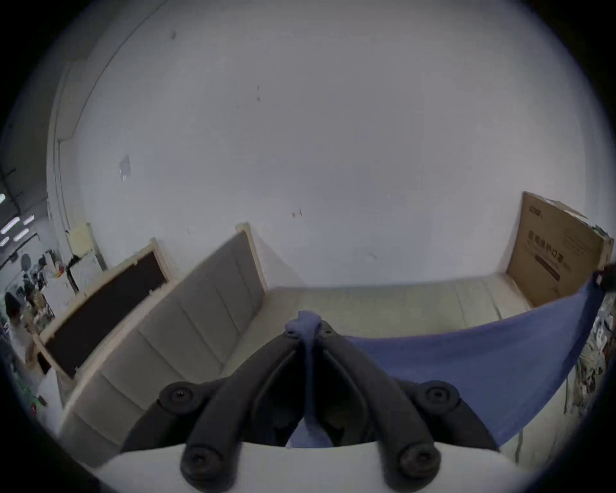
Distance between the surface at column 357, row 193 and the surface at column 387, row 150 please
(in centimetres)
21.6
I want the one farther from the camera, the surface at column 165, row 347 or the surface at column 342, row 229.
surface at column 342, row 229
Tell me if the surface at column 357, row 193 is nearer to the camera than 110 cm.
yes
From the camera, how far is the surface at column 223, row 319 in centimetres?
60.9
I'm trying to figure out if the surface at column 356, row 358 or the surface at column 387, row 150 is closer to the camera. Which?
surface at column 356, row 358
